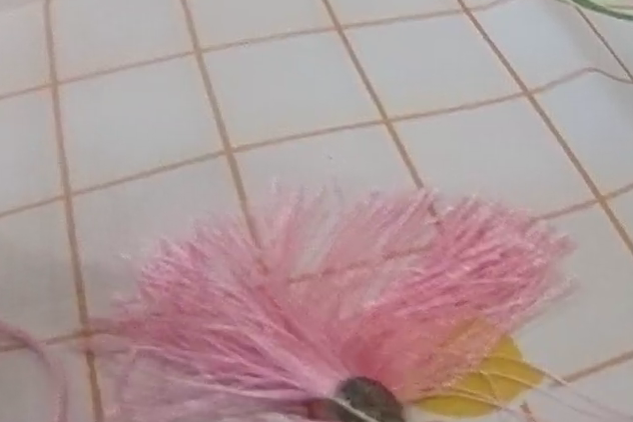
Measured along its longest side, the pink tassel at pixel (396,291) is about five inches.
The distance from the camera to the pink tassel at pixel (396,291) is seven inches.
